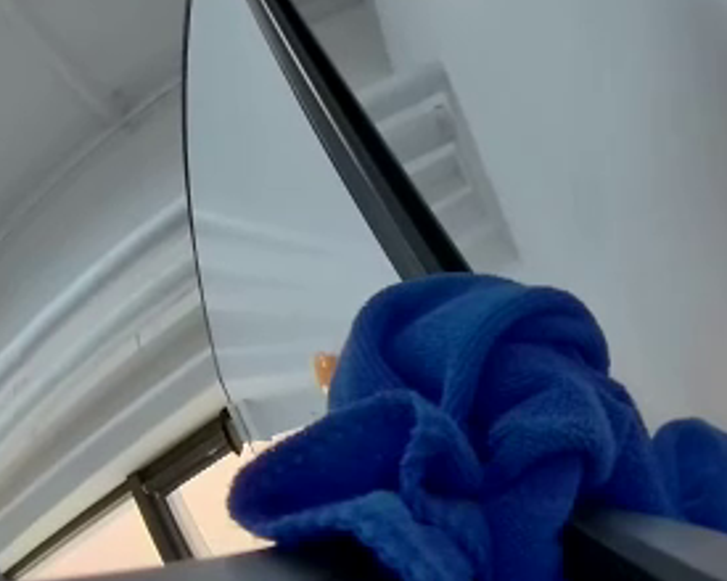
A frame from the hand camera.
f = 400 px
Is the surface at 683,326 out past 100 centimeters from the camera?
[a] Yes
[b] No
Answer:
[b] No
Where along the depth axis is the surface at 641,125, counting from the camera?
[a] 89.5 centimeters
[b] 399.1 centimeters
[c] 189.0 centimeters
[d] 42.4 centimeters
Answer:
[d] 42.4 centimeters
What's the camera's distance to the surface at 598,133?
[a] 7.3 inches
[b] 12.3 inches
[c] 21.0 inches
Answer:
[c] 21.0 inches
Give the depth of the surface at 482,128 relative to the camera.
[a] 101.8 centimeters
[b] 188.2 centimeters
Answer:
[a] 101.8 centimeters
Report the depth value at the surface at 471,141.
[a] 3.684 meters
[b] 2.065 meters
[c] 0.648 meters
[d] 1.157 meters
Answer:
[d] 1.157 meters
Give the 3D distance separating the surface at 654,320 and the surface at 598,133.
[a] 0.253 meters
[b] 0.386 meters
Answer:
[b] 0.386 meters
